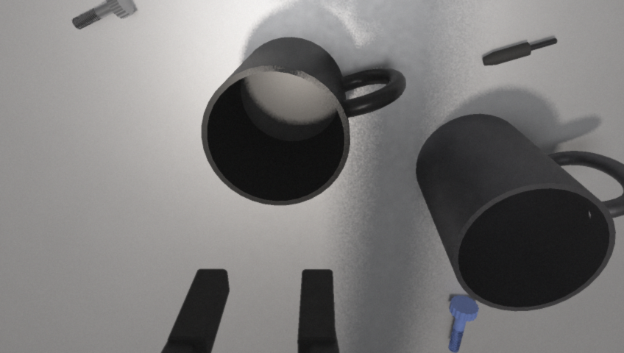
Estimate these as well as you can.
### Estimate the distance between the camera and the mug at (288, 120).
12 inches

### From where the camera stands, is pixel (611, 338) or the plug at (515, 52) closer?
The plug at (515, 52)

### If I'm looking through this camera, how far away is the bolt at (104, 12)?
11 inches

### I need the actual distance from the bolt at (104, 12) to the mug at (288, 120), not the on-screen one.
6 inches

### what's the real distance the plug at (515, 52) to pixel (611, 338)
12 inches

